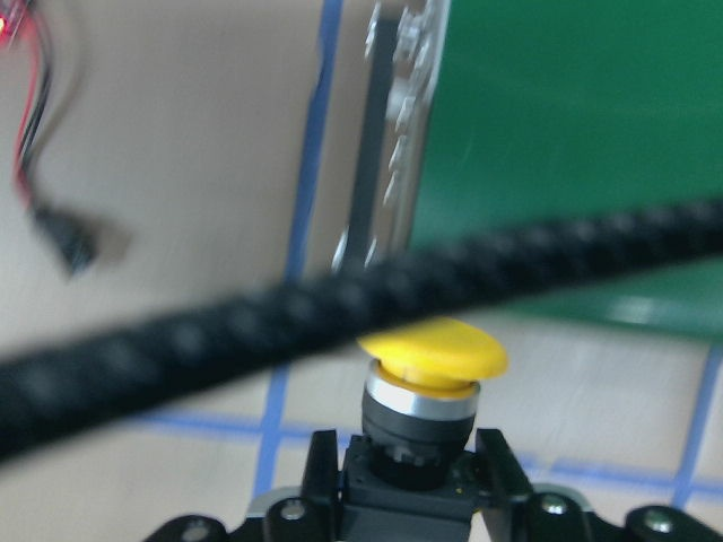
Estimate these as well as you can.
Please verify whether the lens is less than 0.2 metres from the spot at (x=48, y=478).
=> no
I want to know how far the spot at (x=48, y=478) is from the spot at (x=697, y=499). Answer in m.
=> Around 0.370 metres.
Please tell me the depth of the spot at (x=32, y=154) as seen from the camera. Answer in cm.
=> 26.7 centimetres, roughly.
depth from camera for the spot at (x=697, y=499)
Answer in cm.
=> Estimated at 31.0 centimetres.
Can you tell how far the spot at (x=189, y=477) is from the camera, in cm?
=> Maybe 28.8 centimetres.
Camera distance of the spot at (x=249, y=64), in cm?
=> Roughly 27.3 centimetres from the viewpoint.
